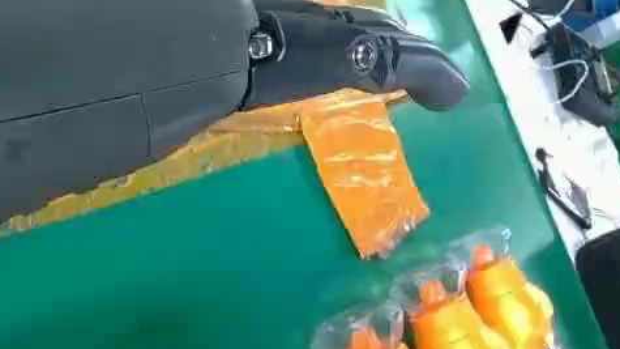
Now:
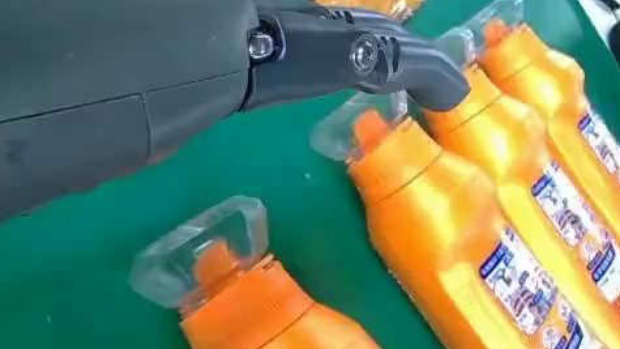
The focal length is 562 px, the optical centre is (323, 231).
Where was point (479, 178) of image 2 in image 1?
out of view
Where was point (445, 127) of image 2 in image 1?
[428, 346]
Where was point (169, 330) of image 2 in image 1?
out of view
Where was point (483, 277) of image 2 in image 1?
out of view
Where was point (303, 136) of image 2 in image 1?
[303, 337]
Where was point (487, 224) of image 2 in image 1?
out of view
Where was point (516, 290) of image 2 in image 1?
out of view
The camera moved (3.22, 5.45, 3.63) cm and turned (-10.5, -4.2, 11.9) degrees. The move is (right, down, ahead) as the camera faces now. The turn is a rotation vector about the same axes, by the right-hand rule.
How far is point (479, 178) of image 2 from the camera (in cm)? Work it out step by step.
Match in image 1: out of view, so can't triangulate
Depth ≈ 30.6 cm
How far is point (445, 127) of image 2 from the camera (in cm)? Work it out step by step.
Match in image 1: (428, 346)
Lens distortion: small
Without the rotation = (428, 346) rotated by (10.5, 4.2, -11.9) degrees = (480, 215)
Disparity in y = 215 − 127 = 88 px
Pixels from centre = 215 − 231 = -16 px
Depth = (focal length × move down − pixels from centre × move ahead) ÷ disparity = (562 × 5.45 − (-16) × 3.63) ÷ 88 = (3062.9 − (-58.08)) ÷ 88 = 3120.98 ÷ 88 = 35.5 cm
